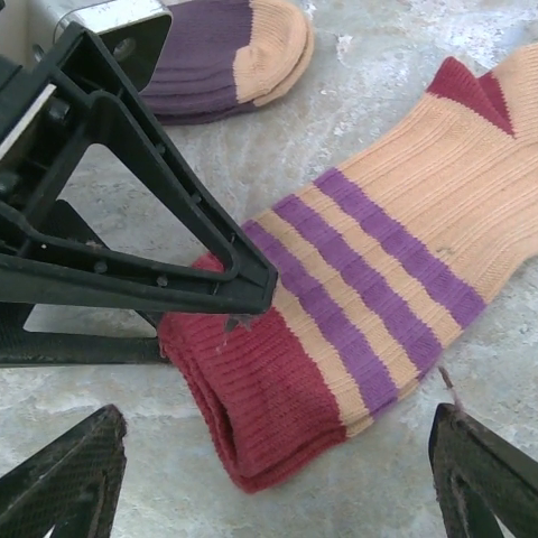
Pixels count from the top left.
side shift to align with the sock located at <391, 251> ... 0.05 meters to the right.
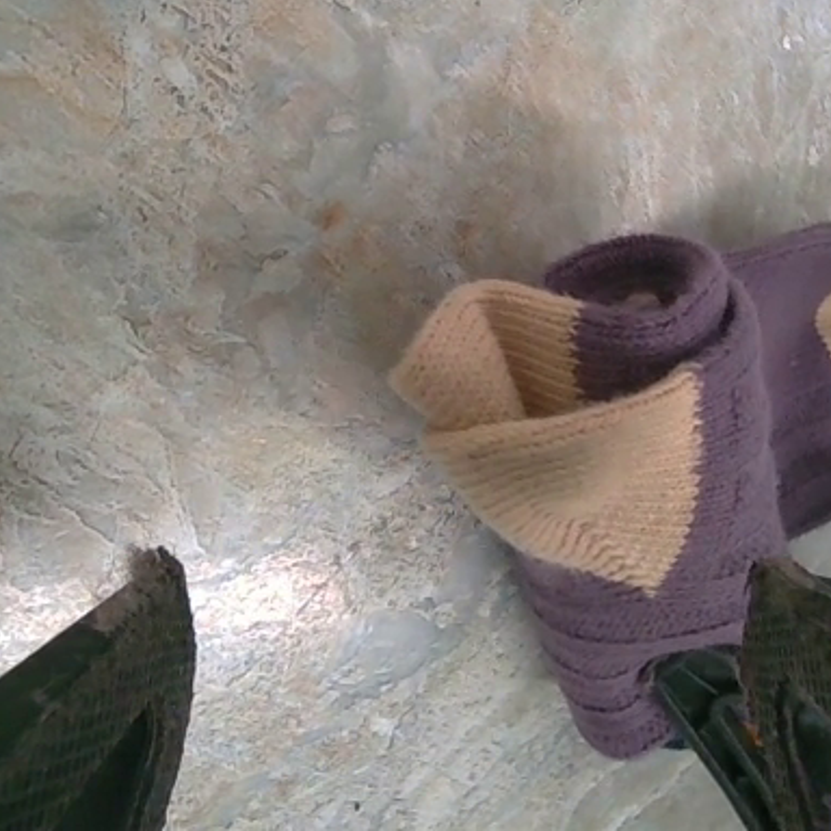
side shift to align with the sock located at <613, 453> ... 0.02 meters to the right.
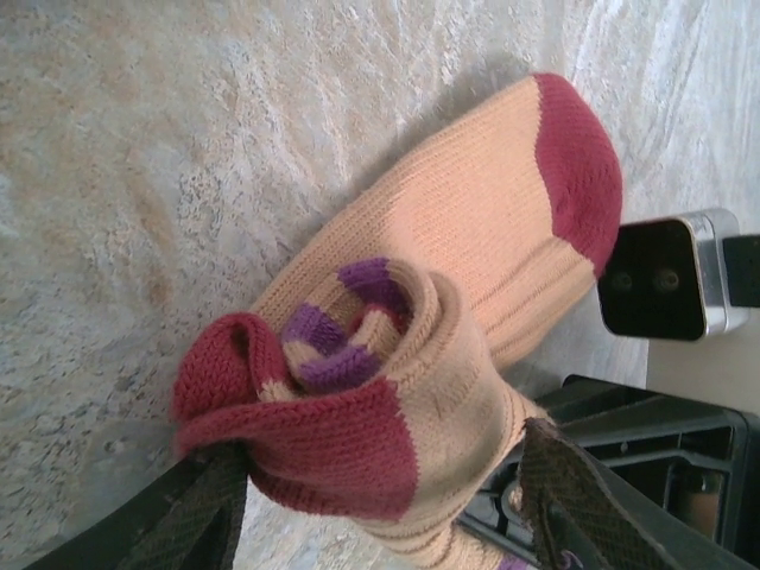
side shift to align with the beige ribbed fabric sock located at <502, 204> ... 0.04 meters to the right.
